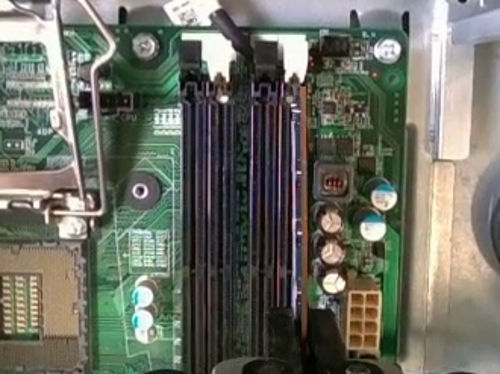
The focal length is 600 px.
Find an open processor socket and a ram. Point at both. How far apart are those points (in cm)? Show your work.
Open processor socket: pixel (15, 302), depth ≈ 18.5 cm
Ram: pixel (299, 194), depth ≈ 17.3 cm
Offset in the image plane ≈ 9.4 cm
Depth offset = 18.5 - 17.3 = 1.2 cm
Distance = √(offset in the image plane² + depth offset²) = √(9.4² + 1.2²) = 9.5 cm
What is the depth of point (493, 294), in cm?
20.3
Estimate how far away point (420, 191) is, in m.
0.195
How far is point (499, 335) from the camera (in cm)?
20.4
